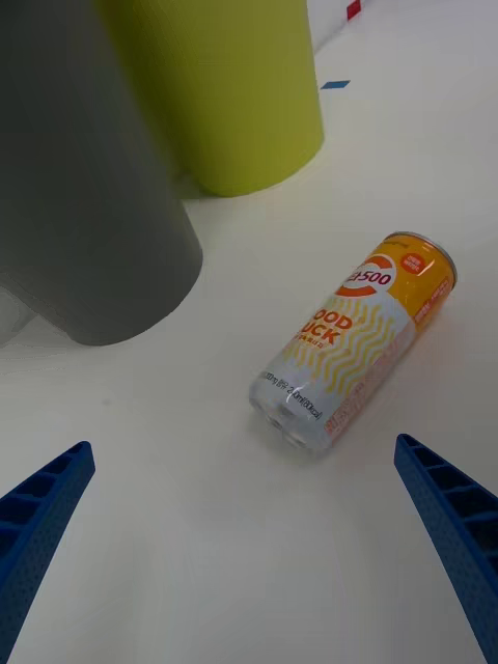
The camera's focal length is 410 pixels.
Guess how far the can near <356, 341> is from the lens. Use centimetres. ~21.1 centimetres.
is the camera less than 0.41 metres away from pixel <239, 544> Yes.
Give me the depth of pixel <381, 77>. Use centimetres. ~50.7 centimetres.
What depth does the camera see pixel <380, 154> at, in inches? ~15.7 inches.
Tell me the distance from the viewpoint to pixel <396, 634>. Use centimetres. ~16.8 centimetres.
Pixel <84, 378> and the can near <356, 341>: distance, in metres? ~0.242 metres.
